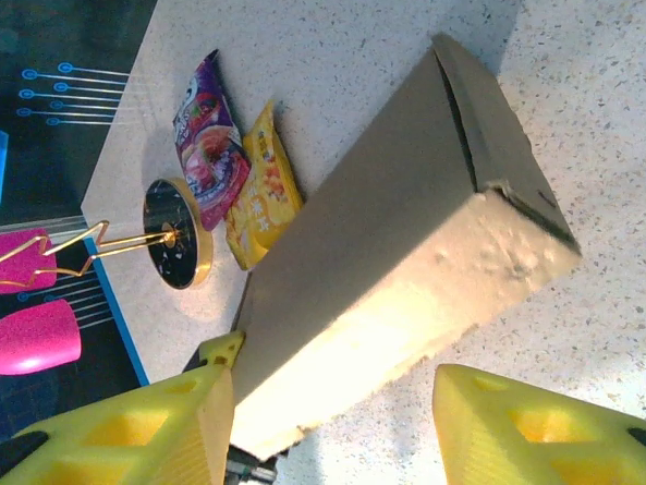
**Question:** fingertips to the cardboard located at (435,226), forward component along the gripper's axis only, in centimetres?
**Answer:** 8.4 cm or so.

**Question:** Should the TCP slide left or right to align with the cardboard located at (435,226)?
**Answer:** I'm going with right.

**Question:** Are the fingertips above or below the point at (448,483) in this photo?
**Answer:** The fingertips appear above the point at (448,483) in the photo.

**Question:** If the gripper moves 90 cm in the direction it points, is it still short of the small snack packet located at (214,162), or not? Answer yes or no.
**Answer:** No.

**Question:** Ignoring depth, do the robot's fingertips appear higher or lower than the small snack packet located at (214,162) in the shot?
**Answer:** In the shot, the robot's fingertips appear lower than the small snack packet located at (214,162).

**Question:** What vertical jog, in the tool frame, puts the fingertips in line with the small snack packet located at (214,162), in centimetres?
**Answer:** Move the gripper 6.1 cm down.

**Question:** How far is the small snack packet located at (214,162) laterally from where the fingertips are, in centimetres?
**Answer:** Probably 11.8 cm left.

